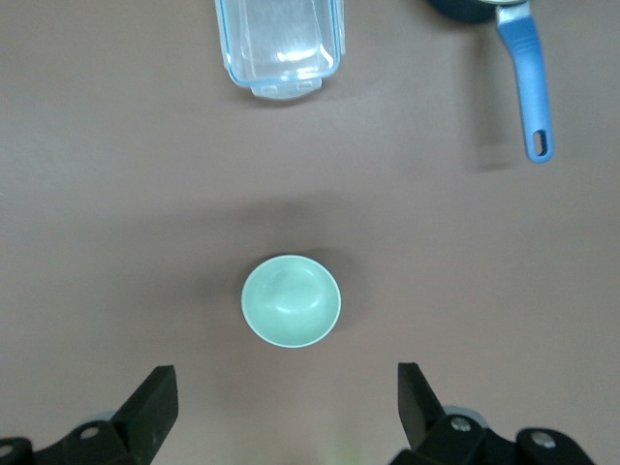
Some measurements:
> Say how far the spot at pixel (379, 151) is from the spot at pixel (36, 202). Answer in centimetres.
Approx. 49cm.
> Let me know the depth of the spot at pixel (98, 246). Answer in centimetres.
Approx. 54cm.
> Does the spot at pixel (201, 201) lie beyond 110cm of the camera?
No.
